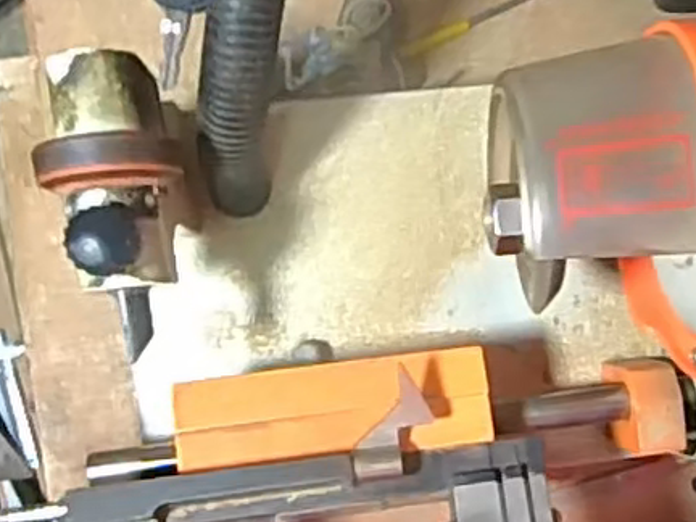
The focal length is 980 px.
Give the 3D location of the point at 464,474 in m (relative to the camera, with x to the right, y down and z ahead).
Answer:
(0.037, 0.067, 0.299)

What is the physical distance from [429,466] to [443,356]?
0.036 metres

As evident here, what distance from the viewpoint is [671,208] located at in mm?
250

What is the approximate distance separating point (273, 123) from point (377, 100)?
0.129ft

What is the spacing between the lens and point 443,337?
36.8 cm

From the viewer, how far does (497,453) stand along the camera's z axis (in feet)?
0.997

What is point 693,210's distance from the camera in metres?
0.248

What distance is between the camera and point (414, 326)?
0.368 metres

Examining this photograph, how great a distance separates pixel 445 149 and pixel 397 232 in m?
0.036

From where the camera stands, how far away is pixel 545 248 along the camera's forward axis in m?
0.258

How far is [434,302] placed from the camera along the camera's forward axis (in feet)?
1.209

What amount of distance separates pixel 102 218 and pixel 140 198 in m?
0.017

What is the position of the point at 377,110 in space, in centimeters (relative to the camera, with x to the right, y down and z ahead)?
(1.2, -5.5, 37.3)

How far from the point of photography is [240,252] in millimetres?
369

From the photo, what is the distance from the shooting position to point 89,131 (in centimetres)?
28.6

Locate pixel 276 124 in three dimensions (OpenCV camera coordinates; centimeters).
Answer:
(-2.5, -4.9, 37.3)
